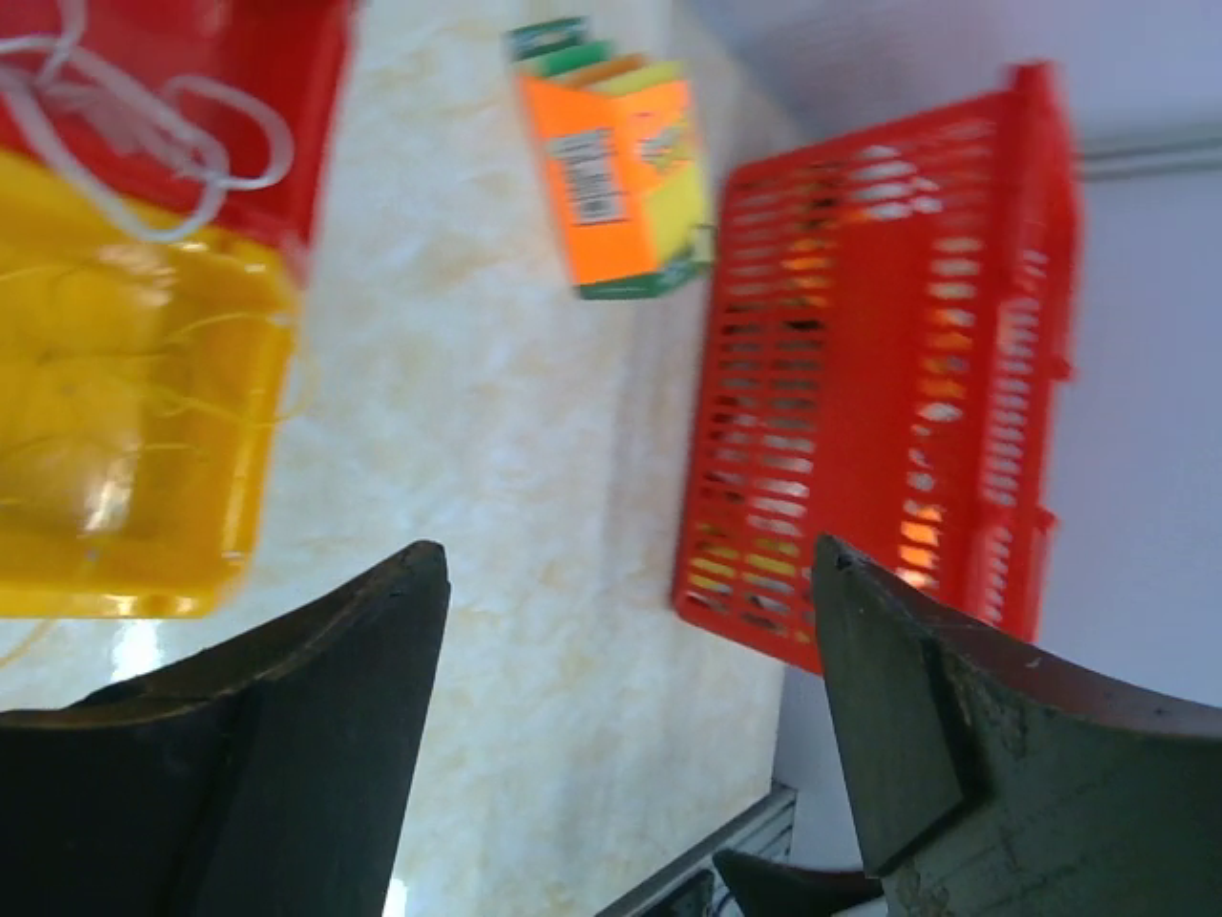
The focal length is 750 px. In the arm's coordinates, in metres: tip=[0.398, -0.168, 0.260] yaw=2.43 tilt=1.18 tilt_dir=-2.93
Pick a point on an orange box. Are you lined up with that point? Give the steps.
Orange box: at (615, 172)
Going straight down, the gripper lands at: (126, 498)
Error right in the image: about 0.226 m
Error up in the image: about 0.171 m
Image right, in the arm's axes = (cos(yaw), sin(yaw)) = (cos(2.43), sin(2.43)) = (-0.757, 0.653)
Image up, in the arm's axes = (-sin(yaw), cos(yaw)) = (-0.653, -0.757)
Move = error right * image right + error up * image up = 0.226 * (-0.757, 0.653) + 0.171 * (-0.653, -0.757) = (-0.283, 0.018) m
New position = tip + move = (0.398, -0.168) + (-0.283, 0.018) = (0.115, -0.150) m
Distance to move = sqrt((-0.283)^2 + 0.018^2) = 0.284 m
Lined up (within 0.02 m)? 0.284 >= 0.02, so no
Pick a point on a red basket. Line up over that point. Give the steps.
Red basket: at (879, 383)
Going straight down, the gripper lands at: (126, 498)
Error right in the image: about 0.403 m
Error up in the image: about 0.058 m
Image right, in the arm's axes = (cos(yaw), sin(yaw)) = (cos(2.43), sin(2.43)) = (-0.757, 0.653)
Image up, in the arm's axes = (-sin(yaw), cos(yaw)) = (-0.653, -0.757)
Move = error right * image right + error up * image up = 0.403 * (-0.757, 0.653) + 0.058 * (-0.653, -0.757) = (-0.343, 0.219) m
New position = tip + move = (0.398, -0.168) + (-0.343, 0.219) = (0.055, 0.051) m
Distance to move = sqrt((-0.343)^2 + 0.219^2) = 0.407 m
Lined up already (within 0.02 m)? 0.407 >= 0.02, so no
